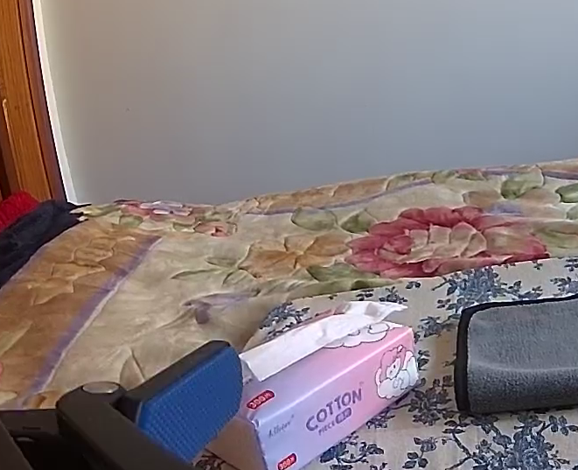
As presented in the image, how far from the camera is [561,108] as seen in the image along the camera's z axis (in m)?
1.636

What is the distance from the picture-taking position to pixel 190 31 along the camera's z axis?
179.2 centimetres

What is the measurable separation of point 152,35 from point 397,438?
1640 millimetres

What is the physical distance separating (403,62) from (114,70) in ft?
2.828

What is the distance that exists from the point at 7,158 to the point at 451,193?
71.6 cm

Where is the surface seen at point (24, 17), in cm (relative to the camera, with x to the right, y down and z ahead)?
(-83.7, -62.4, 179.6)

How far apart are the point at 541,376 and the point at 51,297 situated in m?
0.579

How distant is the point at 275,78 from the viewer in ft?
5.864

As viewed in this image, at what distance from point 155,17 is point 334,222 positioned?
1.125 meters

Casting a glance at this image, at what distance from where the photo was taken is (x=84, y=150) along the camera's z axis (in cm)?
199.3

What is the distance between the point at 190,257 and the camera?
0.906 metres

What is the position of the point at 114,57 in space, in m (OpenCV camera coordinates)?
(-0.542, -0.513, 1.866)

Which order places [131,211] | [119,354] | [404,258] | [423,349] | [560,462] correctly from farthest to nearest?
1. [131,211]
2. [404,258]
3. [119,354]
4. [423,349]
5. [560,462]

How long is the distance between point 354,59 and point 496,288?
4.000 feet

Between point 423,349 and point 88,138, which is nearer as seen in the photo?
point 423,349

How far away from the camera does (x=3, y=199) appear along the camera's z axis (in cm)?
99.0

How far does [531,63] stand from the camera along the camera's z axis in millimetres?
1616

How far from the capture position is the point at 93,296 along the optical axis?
0.764m

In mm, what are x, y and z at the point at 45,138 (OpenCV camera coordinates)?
(-768, -279, 1915)

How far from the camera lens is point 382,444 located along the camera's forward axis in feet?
1.369

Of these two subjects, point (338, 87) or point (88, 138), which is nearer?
point (338, 87)

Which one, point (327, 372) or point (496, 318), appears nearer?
point (327, 372)

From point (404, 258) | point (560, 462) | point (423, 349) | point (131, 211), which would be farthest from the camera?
point (131, 211)
